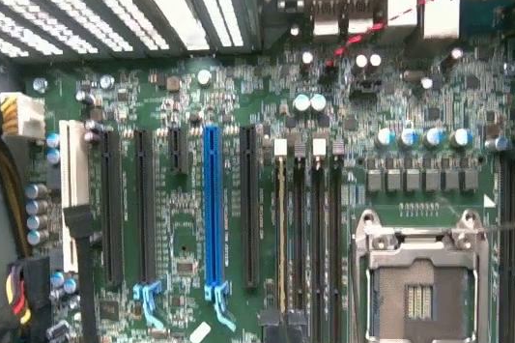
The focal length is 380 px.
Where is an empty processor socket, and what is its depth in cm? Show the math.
Position in the image: (421, 295)
Edges: (354, 290), (490, 290)
Size in the image = 490 - 354 = 136 px
True size ≈ 7.6 cm
Depth = focal length × true size / size in the image = 380 × 7.6 / 136 = 21.2 cm
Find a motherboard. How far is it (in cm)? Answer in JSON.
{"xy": [188, 110], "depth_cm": 22.3}
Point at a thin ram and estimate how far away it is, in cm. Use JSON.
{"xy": [282, 236], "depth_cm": 21.6}
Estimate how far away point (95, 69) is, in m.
0.226
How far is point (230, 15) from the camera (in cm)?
17.3
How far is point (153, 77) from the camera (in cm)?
22.3
